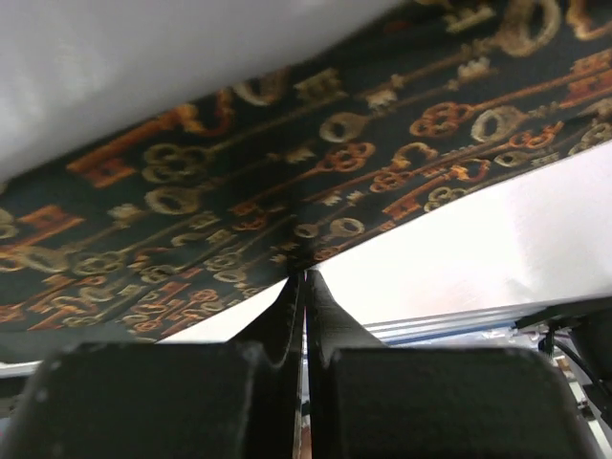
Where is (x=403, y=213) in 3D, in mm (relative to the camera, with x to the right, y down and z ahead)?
(30, -5, 118)

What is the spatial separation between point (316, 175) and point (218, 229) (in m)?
0.032

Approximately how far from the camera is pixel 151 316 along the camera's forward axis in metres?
0.145

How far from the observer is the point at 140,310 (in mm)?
137

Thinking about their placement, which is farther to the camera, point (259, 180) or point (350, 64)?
point (259, 180)

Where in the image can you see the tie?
[286,181]

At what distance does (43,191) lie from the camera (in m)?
0.078

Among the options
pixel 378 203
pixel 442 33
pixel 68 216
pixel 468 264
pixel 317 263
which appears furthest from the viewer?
pixel 468 264

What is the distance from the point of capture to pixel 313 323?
9.2cm

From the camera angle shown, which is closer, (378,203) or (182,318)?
(378,203)

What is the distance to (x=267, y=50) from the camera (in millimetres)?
61

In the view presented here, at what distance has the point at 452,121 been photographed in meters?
0.085

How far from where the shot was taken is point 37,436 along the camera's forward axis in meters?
0.029

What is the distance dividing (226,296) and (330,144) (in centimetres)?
8.5

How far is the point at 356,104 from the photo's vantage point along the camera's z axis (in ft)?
0.244

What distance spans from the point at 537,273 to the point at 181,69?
0.815 ft

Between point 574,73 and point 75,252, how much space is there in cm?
12.7

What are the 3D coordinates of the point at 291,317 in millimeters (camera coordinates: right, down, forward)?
(-4, 23, 95)
